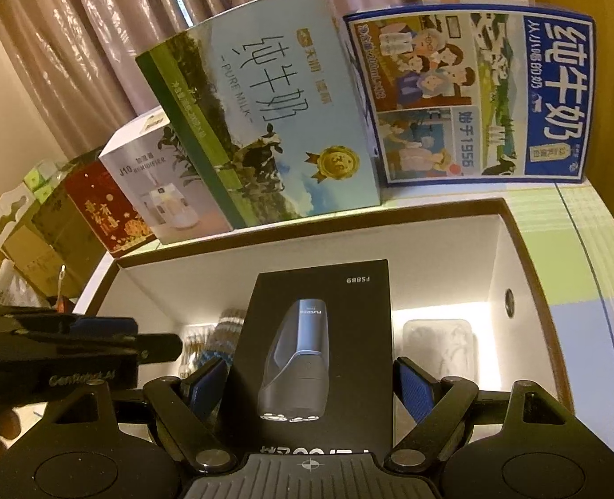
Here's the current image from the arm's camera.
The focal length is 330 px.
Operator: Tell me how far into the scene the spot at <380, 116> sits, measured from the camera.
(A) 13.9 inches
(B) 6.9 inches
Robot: (A) 13.9 inches
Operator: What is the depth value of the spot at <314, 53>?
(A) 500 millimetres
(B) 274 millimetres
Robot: (B) 274 millimetres
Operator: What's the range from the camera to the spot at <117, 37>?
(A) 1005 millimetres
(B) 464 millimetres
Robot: (A) 1005 millimetres
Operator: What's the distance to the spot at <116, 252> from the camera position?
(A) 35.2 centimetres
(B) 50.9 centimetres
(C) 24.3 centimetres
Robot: (B) 50.9 centimetres
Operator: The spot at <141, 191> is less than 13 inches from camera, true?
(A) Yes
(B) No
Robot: (B) No
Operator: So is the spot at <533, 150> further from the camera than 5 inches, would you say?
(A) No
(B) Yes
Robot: (B) Yes
